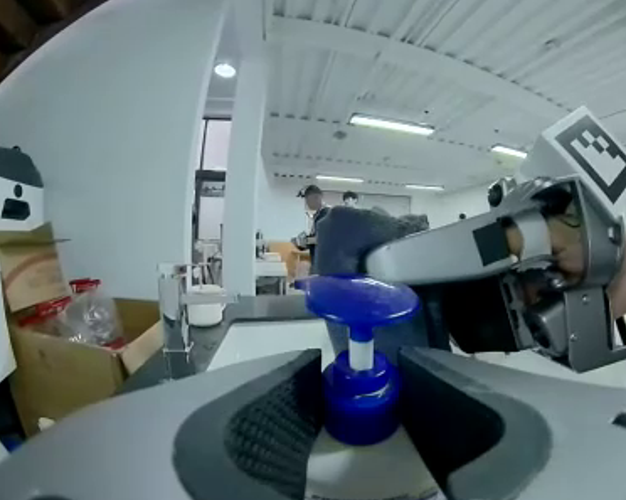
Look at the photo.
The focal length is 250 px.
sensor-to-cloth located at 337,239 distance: 161 mm
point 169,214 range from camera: 1128 mm
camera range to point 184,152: 1121 mm
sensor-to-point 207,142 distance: 6391 mm
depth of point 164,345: 465 mm
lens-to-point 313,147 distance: 4310 mm
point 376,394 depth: 89 mm
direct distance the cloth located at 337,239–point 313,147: 4531 mm
